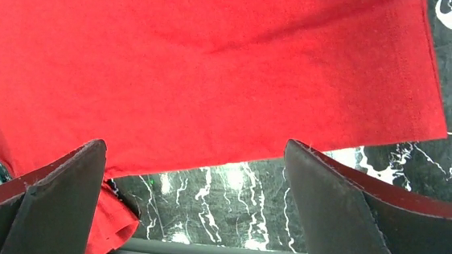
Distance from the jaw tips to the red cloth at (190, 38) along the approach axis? 19.3 centimeters
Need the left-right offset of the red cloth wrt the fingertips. 0.6 centimeters left
